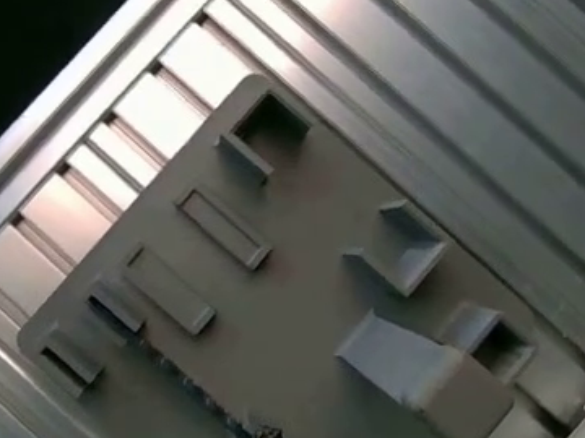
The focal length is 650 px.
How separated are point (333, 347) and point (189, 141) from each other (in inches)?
5.59

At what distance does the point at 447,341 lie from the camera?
0.362m

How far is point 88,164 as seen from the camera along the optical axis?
360mm

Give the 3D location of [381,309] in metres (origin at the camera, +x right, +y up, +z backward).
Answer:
(0.049, -0.051, -0.374)

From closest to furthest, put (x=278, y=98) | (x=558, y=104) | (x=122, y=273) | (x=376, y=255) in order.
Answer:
1. (x=278, y=98)
2. (x=122, y=273)
3. (x=376, y=255)
4. (x=558, y=104)

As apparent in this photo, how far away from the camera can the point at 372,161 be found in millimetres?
382

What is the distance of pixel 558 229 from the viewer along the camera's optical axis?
39.6cm

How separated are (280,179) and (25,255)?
0.153 metres

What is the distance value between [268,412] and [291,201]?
0.119 metres

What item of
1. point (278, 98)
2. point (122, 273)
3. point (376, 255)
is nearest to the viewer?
point (278, 98)

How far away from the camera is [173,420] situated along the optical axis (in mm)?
355

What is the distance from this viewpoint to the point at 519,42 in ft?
1.301

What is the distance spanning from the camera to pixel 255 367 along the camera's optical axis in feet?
1.190

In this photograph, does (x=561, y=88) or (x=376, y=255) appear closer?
(x=376, y=255)

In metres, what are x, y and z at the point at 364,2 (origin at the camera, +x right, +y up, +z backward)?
(0.042, 0.128, -0.385)

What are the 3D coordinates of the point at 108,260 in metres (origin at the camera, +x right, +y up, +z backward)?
(-0.103, -0.023, -0.351)

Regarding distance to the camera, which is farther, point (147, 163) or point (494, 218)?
point (494, 218)

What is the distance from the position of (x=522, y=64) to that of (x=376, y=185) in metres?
0.115

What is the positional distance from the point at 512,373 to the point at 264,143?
0.177m

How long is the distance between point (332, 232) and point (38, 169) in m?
0.172

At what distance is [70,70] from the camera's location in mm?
358

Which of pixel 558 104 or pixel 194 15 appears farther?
pixel 558 104

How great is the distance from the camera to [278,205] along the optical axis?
367 millimetres
